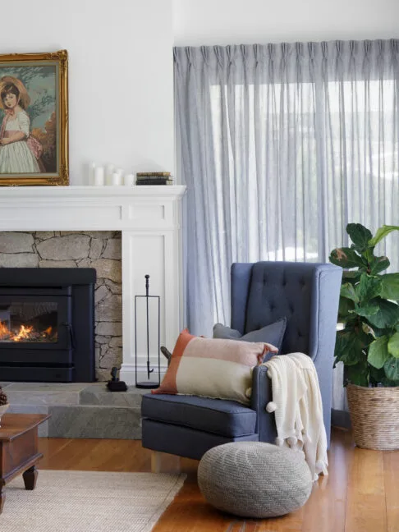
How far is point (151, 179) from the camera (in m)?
6.211
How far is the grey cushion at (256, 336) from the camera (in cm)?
505.1
